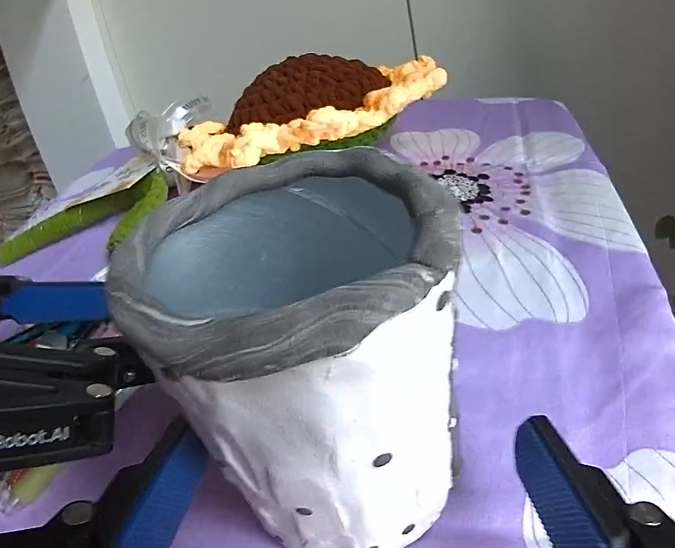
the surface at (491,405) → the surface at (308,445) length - 9.9 cm
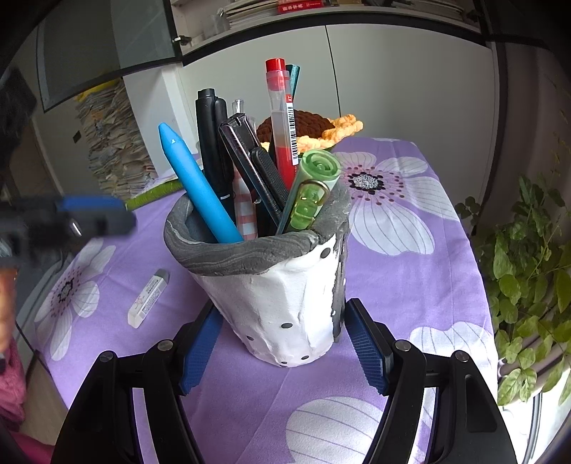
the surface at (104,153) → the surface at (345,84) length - 139.9 cm
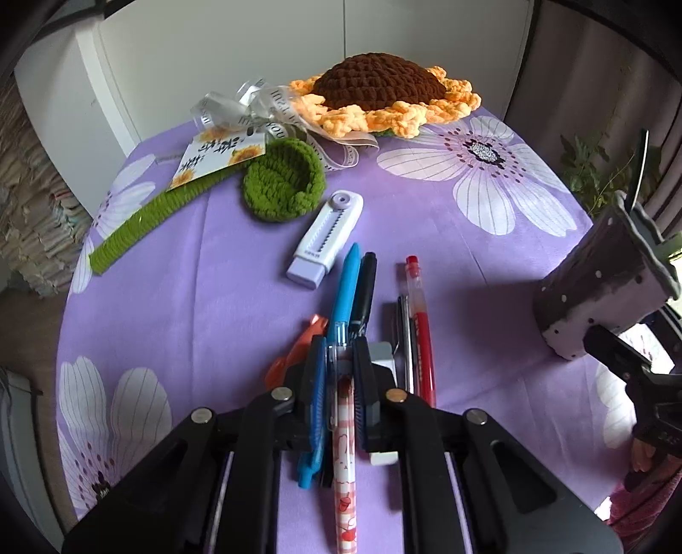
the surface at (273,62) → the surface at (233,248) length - 50.0 cm
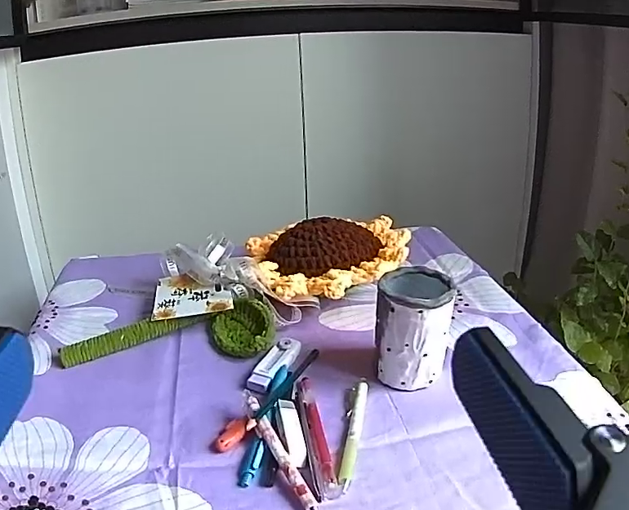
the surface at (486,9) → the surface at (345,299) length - 71.1 cm
